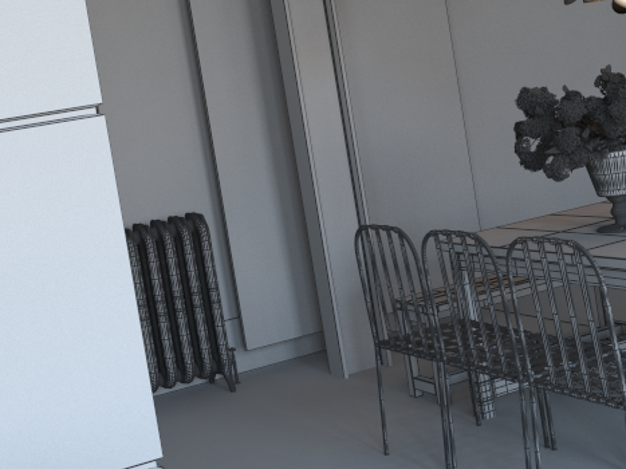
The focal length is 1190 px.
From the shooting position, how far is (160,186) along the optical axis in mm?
6534

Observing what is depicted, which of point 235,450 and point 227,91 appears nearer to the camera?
point 235,450

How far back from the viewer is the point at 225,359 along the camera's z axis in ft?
21.0

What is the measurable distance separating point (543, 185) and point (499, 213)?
1.27ft

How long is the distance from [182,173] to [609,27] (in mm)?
3181

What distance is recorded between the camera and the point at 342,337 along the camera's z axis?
640 cm

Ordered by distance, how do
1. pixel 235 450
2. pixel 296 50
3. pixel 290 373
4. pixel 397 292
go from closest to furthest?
pixel 235 450, pixel 296 50, pixel 290 373, pixel 397 292

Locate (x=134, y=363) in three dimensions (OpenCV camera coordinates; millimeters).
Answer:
(-404, 293, 2692)

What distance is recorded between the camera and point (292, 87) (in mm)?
6182

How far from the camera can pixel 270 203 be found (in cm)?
667

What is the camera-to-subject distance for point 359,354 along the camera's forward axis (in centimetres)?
645

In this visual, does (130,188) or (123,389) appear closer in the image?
(123,389)

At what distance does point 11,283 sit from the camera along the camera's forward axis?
8.37ft

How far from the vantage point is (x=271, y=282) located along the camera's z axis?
6.69 metres

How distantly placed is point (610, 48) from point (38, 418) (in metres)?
6.18

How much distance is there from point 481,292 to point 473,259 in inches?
22.2

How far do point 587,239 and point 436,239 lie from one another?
29.0 inches

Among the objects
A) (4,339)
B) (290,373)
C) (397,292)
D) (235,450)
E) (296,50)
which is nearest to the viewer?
(4,339)

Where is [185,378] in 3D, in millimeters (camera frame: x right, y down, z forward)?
(-680, 766, 6356)

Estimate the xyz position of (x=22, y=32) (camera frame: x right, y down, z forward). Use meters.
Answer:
(-0.63, -0.44, 2.53)

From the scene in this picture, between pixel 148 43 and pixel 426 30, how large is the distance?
172cm

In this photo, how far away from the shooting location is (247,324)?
21.8 feet

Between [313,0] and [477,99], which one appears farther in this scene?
[477,99]
